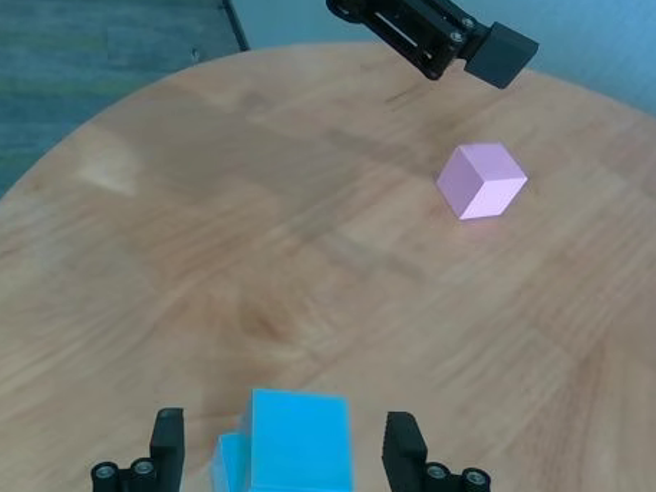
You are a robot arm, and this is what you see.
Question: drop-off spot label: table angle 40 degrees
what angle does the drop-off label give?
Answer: 40 degrees

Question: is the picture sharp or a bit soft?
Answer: a bit soft

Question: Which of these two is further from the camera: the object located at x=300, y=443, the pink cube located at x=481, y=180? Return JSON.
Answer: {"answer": "pink cube"}

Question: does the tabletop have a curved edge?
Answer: yes, it does

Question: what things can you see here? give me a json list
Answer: ["pink cube", "blue block", "wooden table", "black gripper fingers", "black mechanical arm part"]

